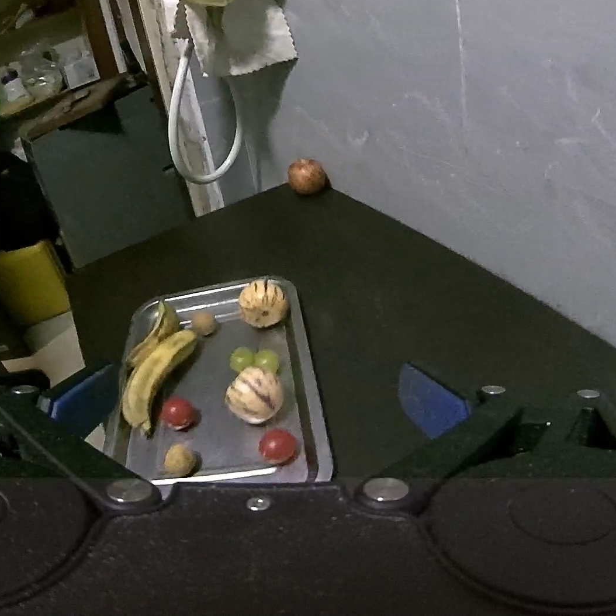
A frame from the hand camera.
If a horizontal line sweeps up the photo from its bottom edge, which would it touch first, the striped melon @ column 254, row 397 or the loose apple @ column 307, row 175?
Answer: The striped melon.
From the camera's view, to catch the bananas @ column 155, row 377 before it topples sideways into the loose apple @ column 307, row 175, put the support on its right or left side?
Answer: Right.
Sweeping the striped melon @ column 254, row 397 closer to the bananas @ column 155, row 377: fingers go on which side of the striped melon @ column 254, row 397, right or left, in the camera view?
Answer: Right.
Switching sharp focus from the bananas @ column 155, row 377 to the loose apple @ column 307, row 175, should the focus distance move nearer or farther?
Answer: Farther.
